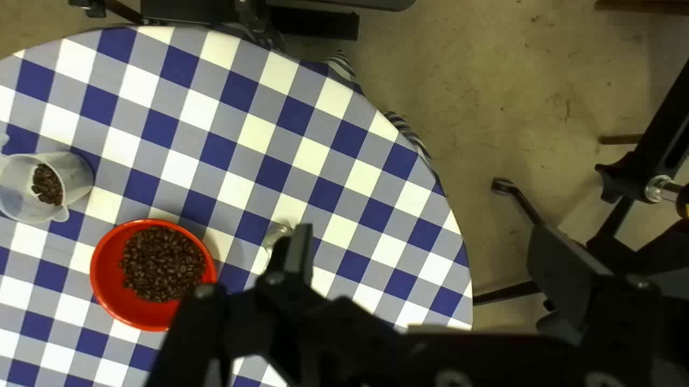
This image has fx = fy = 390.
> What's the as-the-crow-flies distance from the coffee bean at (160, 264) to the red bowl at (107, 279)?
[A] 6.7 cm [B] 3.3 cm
A
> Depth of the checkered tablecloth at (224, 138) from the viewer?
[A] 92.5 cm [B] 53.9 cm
B
